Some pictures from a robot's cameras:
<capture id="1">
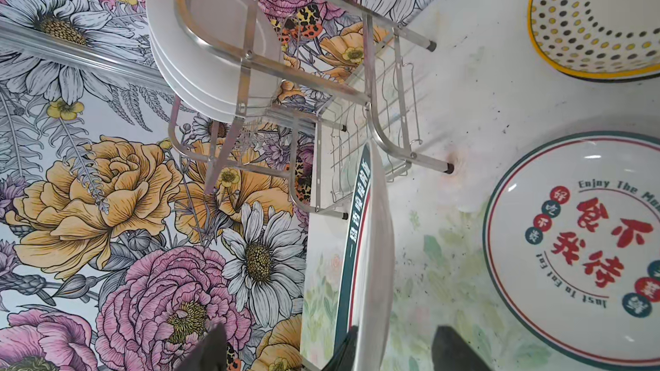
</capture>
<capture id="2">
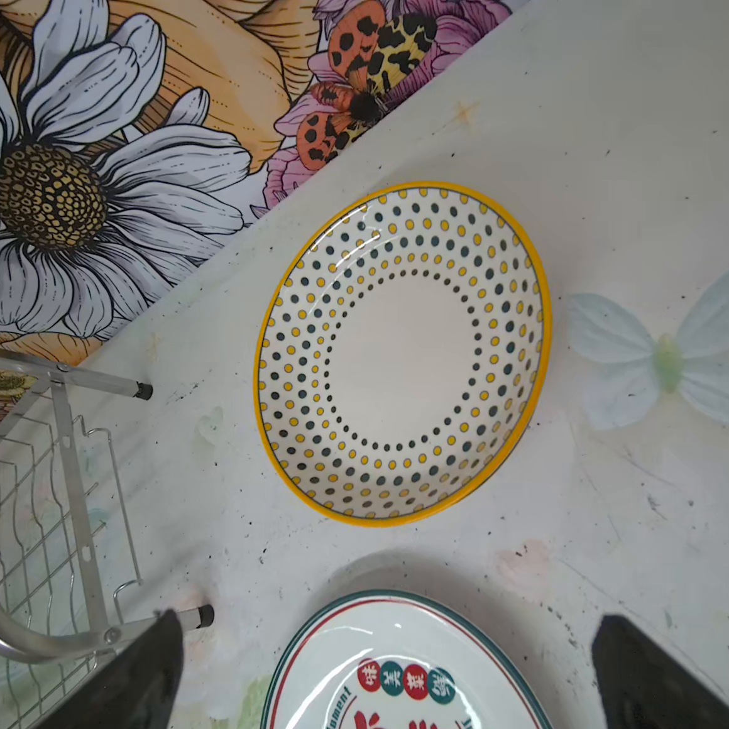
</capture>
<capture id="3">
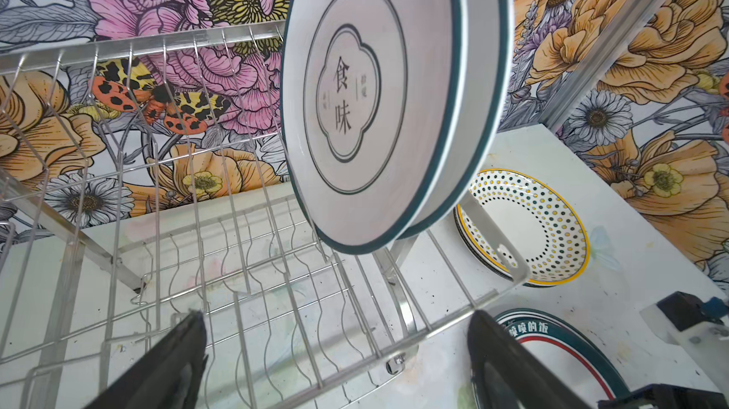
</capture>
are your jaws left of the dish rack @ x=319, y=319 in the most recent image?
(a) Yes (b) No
b
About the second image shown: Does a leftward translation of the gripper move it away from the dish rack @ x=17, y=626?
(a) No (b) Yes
a
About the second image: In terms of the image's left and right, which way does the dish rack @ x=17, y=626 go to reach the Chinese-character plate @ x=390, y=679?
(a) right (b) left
a
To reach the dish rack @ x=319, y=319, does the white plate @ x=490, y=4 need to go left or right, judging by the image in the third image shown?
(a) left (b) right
a
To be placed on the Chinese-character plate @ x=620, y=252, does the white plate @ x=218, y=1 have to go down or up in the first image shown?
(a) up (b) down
b
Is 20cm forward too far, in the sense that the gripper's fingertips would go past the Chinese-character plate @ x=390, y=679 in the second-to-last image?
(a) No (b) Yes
b
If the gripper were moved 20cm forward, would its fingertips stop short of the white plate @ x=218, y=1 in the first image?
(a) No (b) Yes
b
